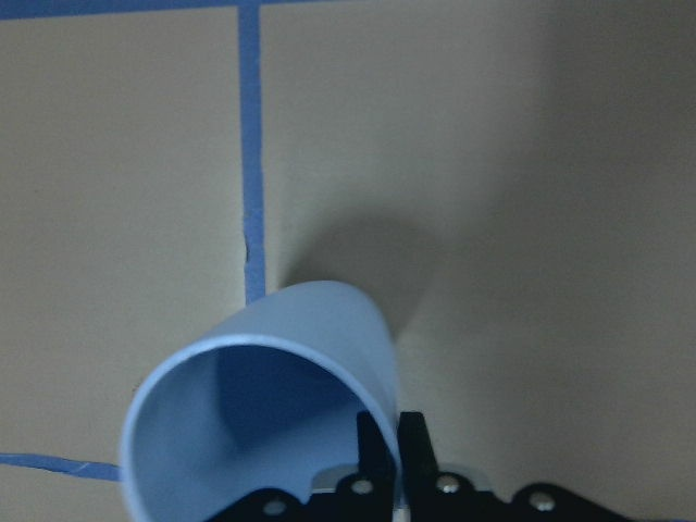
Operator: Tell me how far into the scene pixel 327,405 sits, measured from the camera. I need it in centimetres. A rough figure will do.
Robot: 23
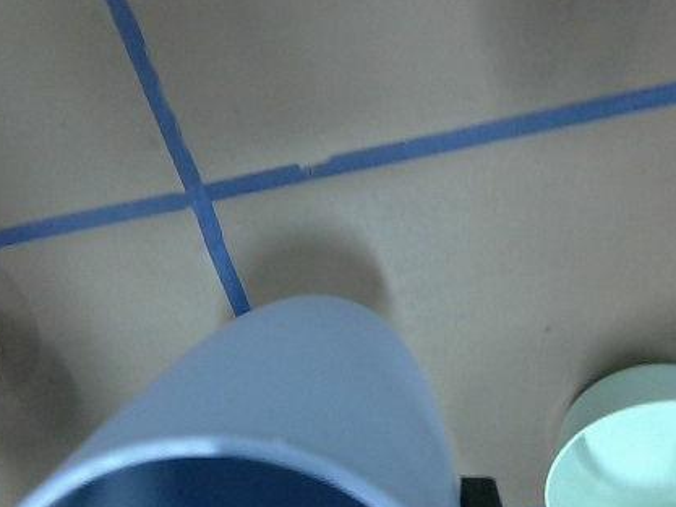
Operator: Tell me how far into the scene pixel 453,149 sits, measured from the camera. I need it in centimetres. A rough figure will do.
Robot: 34
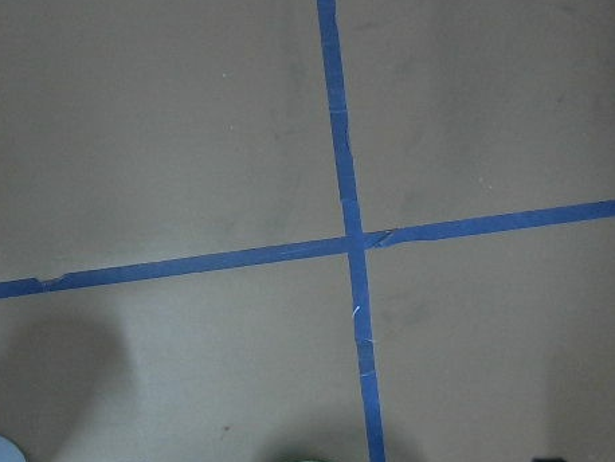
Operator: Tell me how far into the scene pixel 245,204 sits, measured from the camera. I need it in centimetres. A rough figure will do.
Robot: 36
